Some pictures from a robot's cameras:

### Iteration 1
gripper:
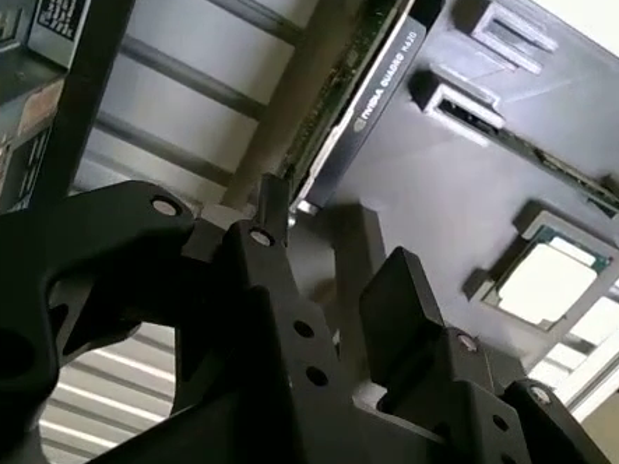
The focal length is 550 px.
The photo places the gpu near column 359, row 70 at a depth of 18.4 centimeters.

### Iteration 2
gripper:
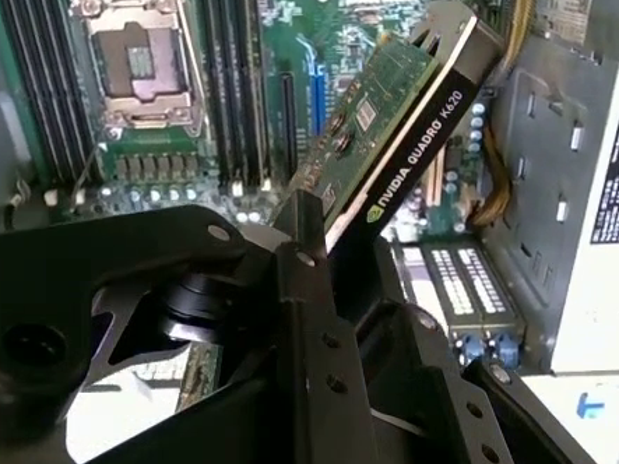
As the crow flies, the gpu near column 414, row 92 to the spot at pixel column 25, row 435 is 10.7 centimeters.

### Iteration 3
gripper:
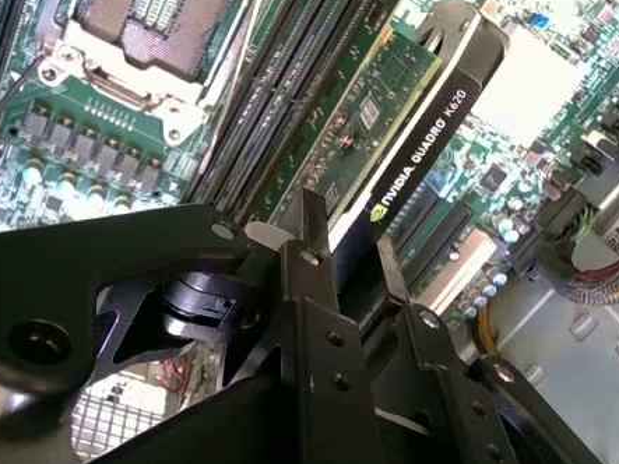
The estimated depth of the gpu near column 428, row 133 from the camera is 12.9 centimeters.
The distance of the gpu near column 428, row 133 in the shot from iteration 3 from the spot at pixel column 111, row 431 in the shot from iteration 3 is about 32.9 centimeters.

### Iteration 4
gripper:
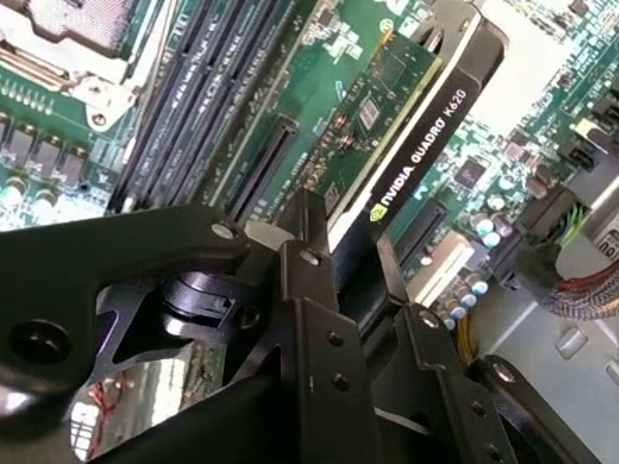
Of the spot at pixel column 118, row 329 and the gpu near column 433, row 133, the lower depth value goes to the spot at pixel column 118, row 329.
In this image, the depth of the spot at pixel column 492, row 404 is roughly 9.4 centimeters.

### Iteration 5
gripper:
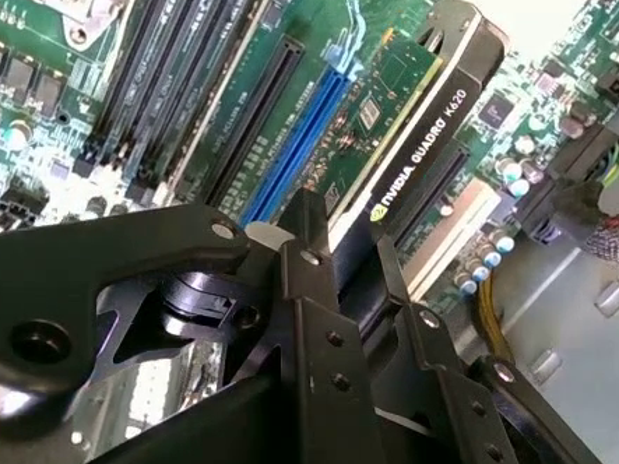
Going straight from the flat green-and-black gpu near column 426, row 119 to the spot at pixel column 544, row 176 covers 13.3 centimeters.
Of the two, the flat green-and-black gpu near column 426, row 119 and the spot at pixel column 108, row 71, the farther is the spot at pixel column 108, row 71.
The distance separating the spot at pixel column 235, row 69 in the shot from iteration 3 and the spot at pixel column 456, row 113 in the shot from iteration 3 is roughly 13.8 centimeters.

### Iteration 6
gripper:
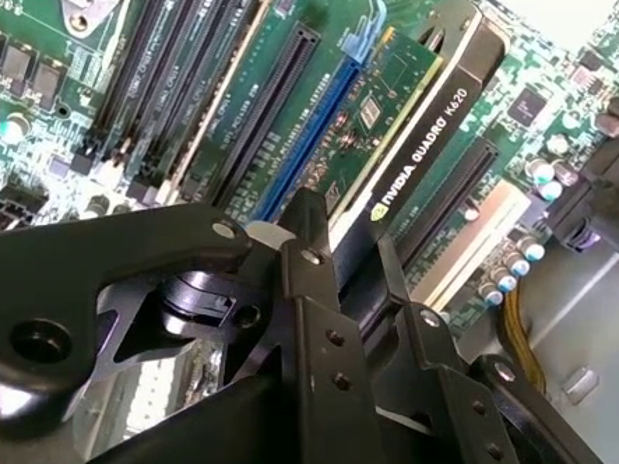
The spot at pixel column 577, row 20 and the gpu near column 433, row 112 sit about 9.2 centimeters from each other.
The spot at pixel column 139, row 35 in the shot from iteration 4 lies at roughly 20.8 centimeters from the camera.
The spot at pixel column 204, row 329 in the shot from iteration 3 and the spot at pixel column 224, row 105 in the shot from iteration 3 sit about 16.1 centimeters from each other.
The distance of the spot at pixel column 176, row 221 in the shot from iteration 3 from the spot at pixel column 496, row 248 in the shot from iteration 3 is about 24.2 centimeters.
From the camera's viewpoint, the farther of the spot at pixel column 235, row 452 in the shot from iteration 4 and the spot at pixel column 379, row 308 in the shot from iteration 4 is the spot at pixel column 379, row 308 in the shot from iteration 4.
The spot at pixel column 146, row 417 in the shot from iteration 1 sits 36.5 centimeters from the camera.
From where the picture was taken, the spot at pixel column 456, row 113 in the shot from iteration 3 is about 12.8 centimeters away.
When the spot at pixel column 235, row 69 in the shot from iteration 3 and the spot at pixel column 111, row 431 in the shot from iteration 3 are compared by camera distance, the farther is the spot at pixel column 111, row 431 in the shot from iteration 3.
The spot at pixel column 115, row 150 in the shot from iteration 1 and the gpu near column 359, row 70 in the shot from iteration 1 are 14.8 centimeters apart.
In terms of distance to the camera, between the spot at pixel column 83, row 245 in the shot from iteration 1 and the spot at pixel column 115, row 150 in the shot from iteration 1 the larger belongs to the spot at pixel column 115, row 150 in the shot from iteration 1.
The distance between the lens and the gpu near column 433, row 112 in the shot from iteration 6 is 13.9 centimeters.
